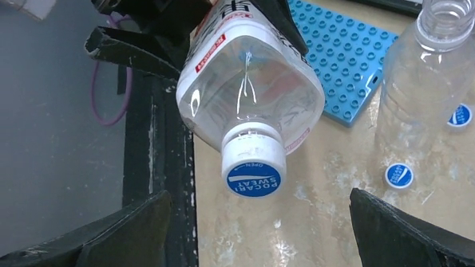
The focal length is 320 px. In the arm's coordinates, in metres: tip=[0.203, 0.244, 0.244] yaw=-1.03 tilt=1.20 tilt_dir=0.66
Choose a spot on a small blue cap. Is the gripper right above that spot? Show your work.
Small blue cap: at (397, 174)
Going straight down, the gripper lands at: (258, 197)
Error right in the image ≈ 0.090 m
Error up in the image ≈ 0.060 m
Image right, in the arm's axes = (cos(yaw), sin(yaw)) = (cos(-1.03), sin(-1.03)) = (0.515, -0.857)
Image up, in the arm's axes = (-sin(yaw), cos(yaw)) = (0.857, 0.515)
Move = error right × image right + error up × image up = 0.090 × (0.515, -0.857) + 0.060 × (0.857, 0.515) = (0.098, -0.046) m
Goal = tip + move = (0.203, 0.244) + (0.098, -0.046) = (0.301, 0.198) m
Length of the move = √(0.098² + (-0.046)²) = 0.108 m
Lined up (within 0.02 m)? 0.108 ≥ 0.02, so no
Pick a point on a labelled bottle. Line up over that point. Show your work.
Labelled bottle: at (251, 96)
Going straight down, the gripper lands at: (258, 197)
Error right in the image ≈ -0.005 m
Error up in the image ≈ 0.056 m
Image right, in the arm's axes = (cos(yaw), sin(yaw)) = (cos(-1.03), sin(-1.03)) = (0.515, -0.857)
Image up, in the arm's axes = (-sin(yaw), cos(yaw)) = (0.857, 0.515)
Move = error right × image right + error up × image up = -0.005 × (0.515, -0.857) + 0.056 × (0.857, 0.515) = (0.045, 0.033) m
Goal = tip + move = (0.203, 0.244) + (0.045, 0.033) = (0.248, 0.277) m
Length of the move = √(0.045² + 0.033²) = 0.056 m
Lined up already (within 0.02 m)? 0.056 ≥ 0.02, so no
